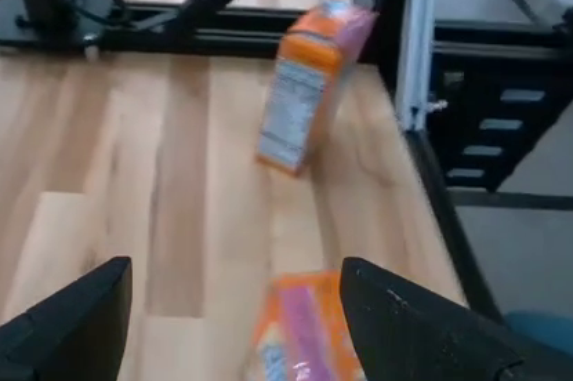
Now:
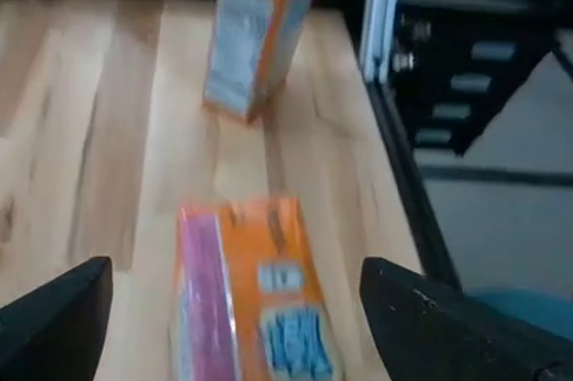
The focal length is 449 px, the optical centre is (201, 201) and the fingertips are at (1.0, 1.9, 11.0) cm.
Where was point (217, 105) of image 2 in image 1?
[269, 159]
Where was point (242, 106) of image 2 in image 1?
[292, 161]
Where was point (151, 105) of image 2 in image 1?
[208, 158]
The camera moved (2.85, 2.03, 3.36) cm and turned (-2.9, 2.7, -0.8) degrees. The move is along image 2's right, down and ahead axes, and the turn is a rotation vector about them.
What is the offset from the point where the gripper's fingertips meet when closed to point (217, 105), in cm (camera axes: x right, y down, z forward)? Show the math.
Match in image 1: (269, 159)
Lens distortion: small
Corrected for the turn = (269, 159) rotated by (2.9, -2.7, 0.8) degrees = (249, 137)
Parallax in x = 249 - 217 = 32 px
Pixels from centre = 249 - 201 = 48 px
Depth = (focal length * move right - pixels from centre * move ahead) / parallax = (449 * 2.85 - 48 * 3.36) / 32 = (1279.65 - 161.28) / 32 = 1118.37 / 32 = 34.9 cm
Right of the camera = (x - centre x) * depth / focal length = (217 - 201) * 34.9 / 449 = 1.2 cm
Down from the camera = (y - centre y) * depth / focal length = (105 - 201) * 34.9 / 449 = -7.5 cm
Offset = (right, down, depth) - fingertips = (1.2, -7.5, 34.9) - (1.0, 1.9, 11.0) = (0.2, -9.4, 23.9) cm
Between the fingers? no
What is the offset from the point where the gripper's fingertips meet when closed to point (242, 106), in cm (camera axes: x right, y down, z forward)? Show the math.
Match in image 1: (292, 161)
Lens distortion: small
Corrected for the turn = (292, 161) rotated by (2.9, -2.7, 0.8) degrees = (271, 140)
Parallax in y = 140 - 106 = 34 px
Pixels from centre = 140 - 201 = -61 px
Depth = (focal length * move down - pixels from centre * move ahead) / parallax = (449 * 2.03 - (-61) * 3.36) / 34 = (911.47 - (-204.96)) / 34 = 1116.43 / 34 = 32.8 cm
Right of the camera = (x - centre x) * depth / focal length = (242 - 201) * 32.8 / 449 = 3.0 cm
Down from the camera = (y - centre y) * depth / focal length = (106 - 201) * 32.8 / 449 = -6.9 cm
Offset = (right, down, depth) - fingertips = (3.0, -6.9, 32.8) - (1.0, 1.9, 11.0) = (2.0, -8.8, 21.8) cm
Between the fingers? no
